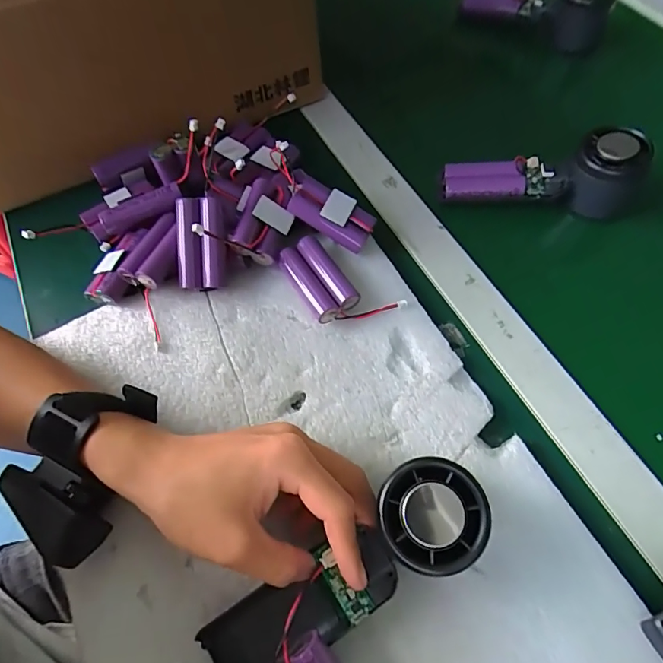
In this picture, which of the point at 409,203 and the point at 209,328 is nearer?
the point at 209,328

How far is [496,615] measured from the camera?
0.836ft

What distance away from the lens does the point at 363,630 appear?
9.69 inches

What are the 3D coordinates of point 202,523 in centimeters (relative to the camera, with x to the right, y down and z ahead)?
(-6.2, 9.2, 22.1)

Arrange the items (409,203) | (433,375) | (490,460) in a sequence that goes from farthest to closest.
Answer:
(409,203), (433,375), (490,460)

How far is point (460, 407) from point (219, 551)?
175mm

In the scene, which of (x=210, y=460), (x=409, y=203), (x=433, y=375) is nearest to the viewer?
(x=210, y=460)

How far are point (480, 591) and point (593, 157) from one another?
33.3 centimetres

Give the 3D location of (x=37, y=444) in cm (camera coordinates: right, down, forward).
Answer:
(-16.4, 6.3, 25.9)

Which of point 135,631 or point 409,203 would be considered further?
point 409,203

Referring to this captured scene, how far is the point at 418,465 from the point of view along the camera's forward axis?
0.24 metres

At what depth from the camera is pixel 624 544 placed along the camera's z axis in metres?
0.27

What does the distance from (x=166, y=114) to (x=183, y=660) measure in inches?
16.68

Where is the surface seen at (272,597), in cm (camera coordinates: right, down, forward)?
(-3.2, 14.2, 24.8)

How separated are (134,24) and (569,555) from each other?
440 mm

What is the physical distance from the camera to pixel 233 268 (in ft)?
1.21

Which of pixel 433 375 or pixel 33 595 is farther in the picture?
pixel 33 595

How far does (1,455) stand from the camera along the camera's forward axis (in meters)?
1.07

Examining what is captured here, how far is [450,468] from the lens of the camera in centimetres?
23.8

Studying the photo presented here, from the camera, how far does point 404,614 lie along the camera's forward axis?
25.3 cm

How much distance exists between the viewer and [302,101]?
1.553 feet

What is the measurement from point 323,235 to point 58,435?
0.23m

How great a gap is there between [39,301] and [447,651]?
1.234 ft
